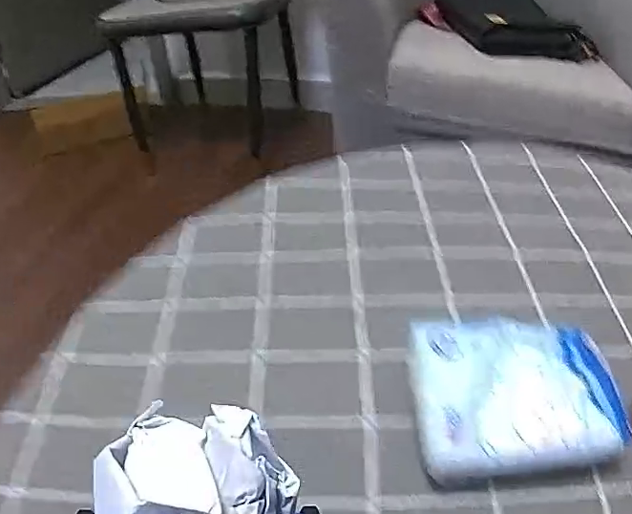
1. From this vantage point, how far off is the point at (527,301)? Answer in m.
Around 0.250 meters.
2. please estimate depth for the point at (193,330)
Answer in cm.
Maybe 23.5 centimeters.
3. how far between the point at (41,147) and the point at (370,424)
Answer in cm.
~172.1 centimeters
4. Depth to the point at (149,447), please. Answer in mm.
The point at (149,447) sits about 99 millimeters away.
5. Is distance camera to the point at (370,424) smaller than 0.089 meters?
no
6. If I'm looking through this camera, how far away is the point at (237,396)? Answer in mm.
About 207 millimeters.
